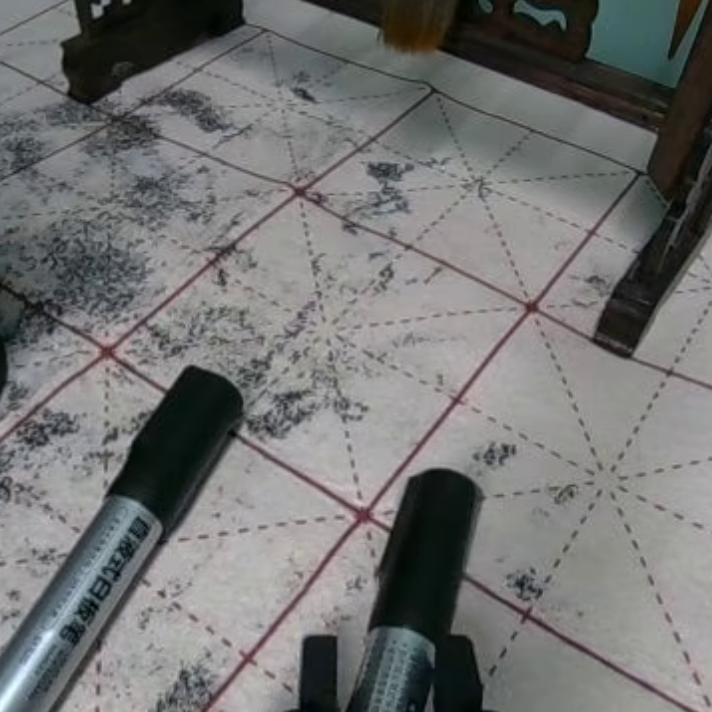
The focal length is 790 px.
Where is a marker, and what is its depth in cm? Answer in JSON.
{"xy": [184, 437], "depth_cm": 21.2}
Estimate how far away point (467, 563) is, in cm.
19.9
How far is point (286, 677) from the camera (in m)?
0.19
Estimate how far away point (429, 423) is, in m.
0.24
